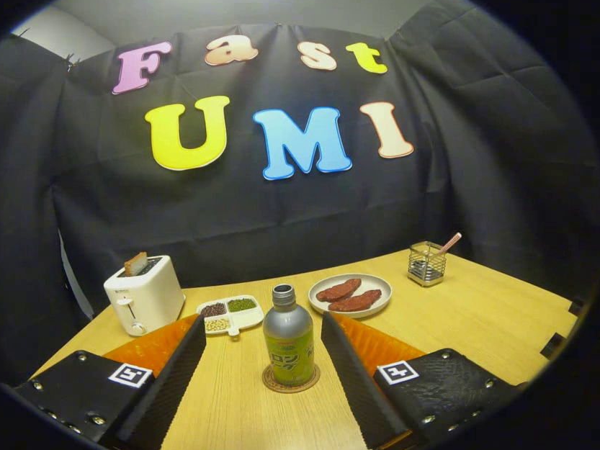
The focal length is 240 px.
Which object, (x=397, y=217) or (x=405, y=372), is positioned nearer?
(x=405, y=372)

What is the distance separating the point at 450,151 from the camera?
0.835 m

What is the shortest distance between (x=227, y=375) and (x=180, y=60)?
1.015m

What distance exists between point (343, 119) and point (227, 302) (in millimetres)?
744

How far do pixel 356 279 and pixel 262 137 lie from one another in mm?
537

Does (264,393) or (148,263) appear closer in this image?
(264,393)

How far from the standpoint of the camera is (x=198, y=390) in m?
0.229

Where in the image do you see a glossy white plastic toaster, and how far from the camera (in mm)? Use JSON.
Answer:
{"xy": [144, 294], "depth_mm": 336}

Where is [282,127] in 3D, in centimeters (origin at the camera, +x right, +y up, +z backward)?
(-4.6, 35.2, -68.8)

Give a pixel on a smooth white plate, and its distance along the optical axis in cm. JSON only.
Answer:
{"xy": [350, 294], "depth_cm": 50.9}

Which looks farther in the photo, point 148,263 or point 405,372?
point 148,263

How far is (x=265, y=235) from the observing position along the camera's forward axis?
712 mm

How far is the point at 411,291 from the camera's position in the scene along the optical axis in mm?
483

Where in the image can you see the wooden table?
(487, 309)

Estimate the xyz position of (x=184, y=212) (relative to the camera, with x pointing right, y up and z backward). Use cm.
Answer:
(-33.8, 4.2, -63.8)

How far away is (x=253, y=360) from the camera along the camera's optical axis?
0.318m

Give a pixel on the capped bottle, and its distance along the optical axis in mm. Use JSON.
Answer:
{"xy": [288, 342], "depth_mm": 220}

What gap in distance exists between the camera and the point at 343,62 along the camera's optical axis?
0.713m

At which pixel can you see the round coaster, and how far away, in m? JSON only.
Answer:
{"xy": [291, 387], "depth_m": 0.251}

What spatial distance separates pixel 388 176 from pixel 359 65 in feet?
1.823

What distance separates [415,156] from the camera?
0.844m

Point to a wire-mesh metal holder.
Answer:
(426, 263)

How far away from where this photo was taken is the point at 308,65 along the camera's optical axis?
2.229ft
